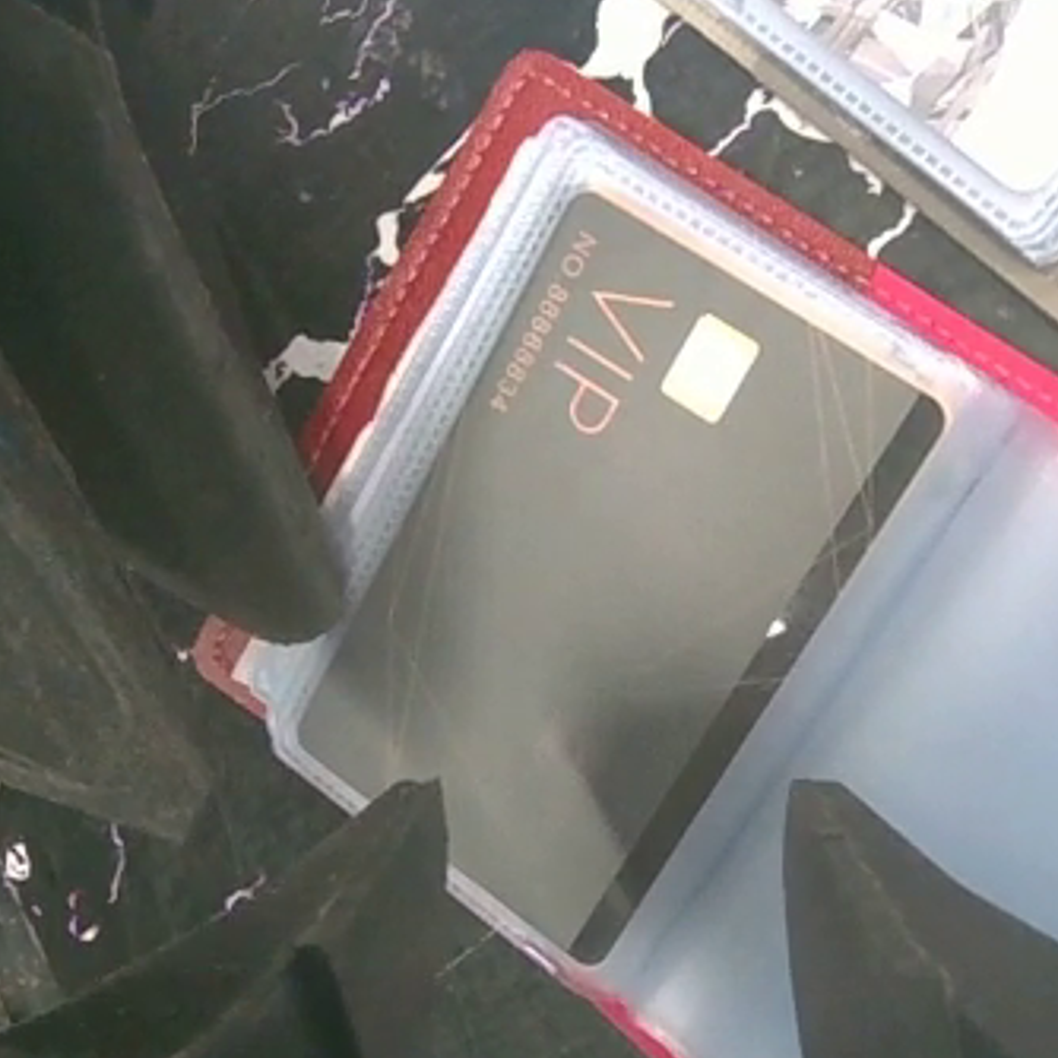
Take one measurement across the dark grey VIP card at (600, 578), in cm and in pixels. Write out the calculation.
Real size ≈ 5.3 cm
Edge pixels: (433, 472), (772, 688)
Apparent size = sqrt((772 - 433)^2 + (688 - 472)^2) = 402 px
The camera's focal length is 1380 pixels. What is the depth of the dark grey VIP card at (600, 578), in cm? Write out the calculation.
Depth = focal length * real size / apparent size = 1380 * 5.3 / 402 = 18.2 cm
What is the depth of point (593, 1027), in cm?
19.7
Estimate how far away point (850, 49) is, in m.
0.159
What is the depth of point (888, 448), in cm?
15.8
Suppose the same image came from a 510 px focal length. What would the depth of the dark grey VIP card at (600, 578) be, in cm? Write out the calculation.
Depth = focal length * real size / apparent size = 510 * 5.3 / 402 = 6.7 cm
